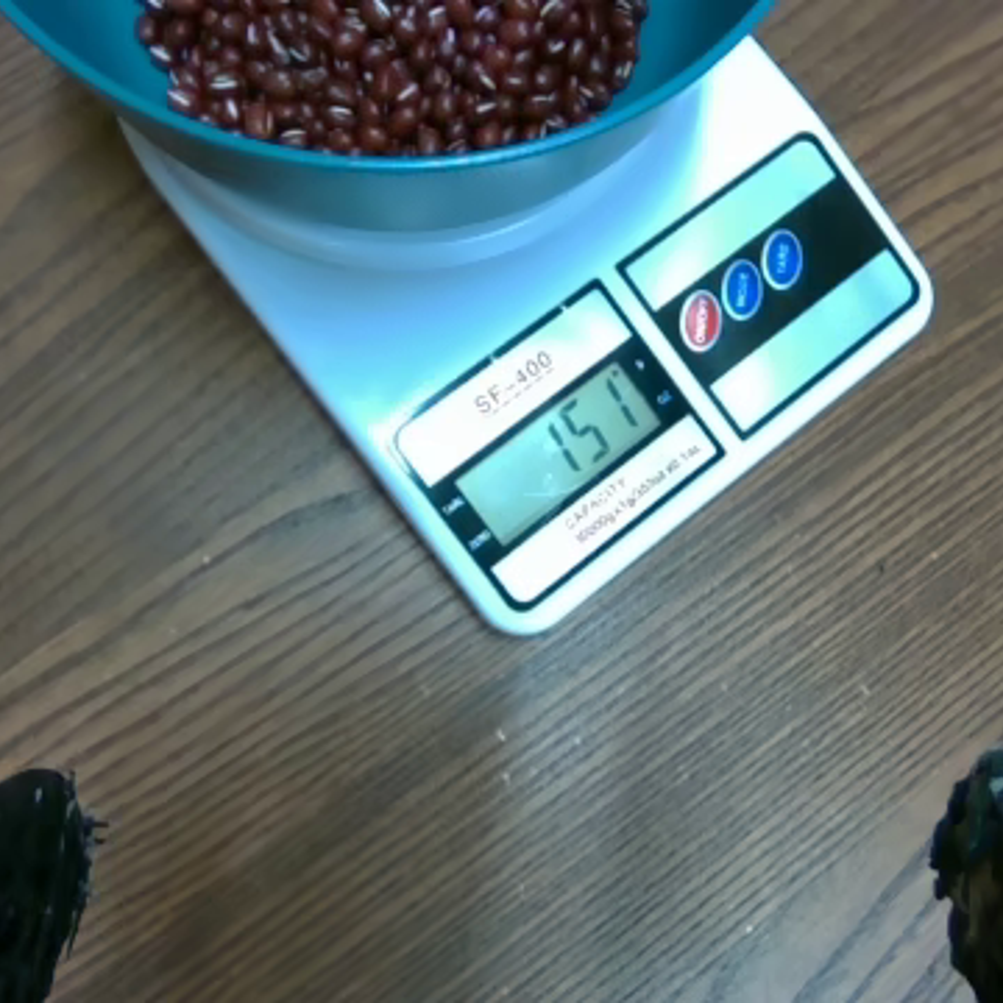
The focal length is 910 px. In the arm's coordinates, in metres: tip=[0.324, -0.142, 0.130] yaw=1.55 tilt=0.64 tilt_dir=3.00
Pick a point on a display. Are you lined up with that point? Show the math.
Display: pixel (566, 458)
Going straight down, the gripper lands at: (477, 730)
Gap right in the picture: about 0.021 m
Gap up in the picture: about 0.067 m
Picture right, in the arm's axes = (cos(yaw), sin(yaw)) = (cos(1.55), sin(1.55)) = (0.021, 1.000)
Picture up, in the arm's axes = (-sin(yaw), cos(yaw)) = (-1.000, 0.021)
Move = gap right * picture right + gap up * picture up = 0.021 * (0.021, 1.000) + 0.067 * (-1.000, 0.021) = (-0.067, 0.022) m
Goal = tip + move = (0.324, -0.142) + (-0.067, 0.022) = (0.257, -0.120) m
Distance to move = sqrt((-0.067)^2 + 0.022^2) = 0.071 m
Lined up (within 0.02 m)? 0.071 >= 0.02, so no
